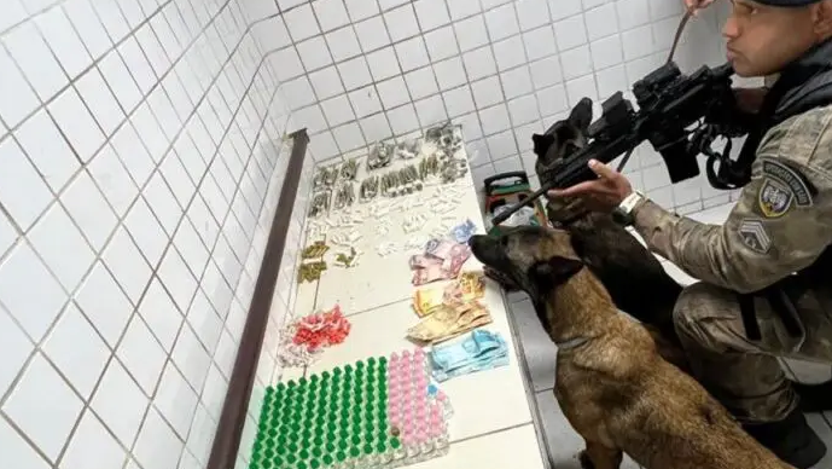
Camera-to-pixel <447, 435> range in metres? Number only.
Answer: 1.37
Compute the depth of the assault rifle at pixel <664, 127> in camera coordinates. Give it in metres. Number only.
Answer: 1.52
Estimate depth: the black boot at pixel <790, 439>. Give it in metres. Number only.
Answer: 1.63
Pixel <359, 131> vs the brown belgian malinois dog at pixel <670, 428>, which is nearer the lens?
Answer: brown belgian malinois dog at pixel <670, 428>
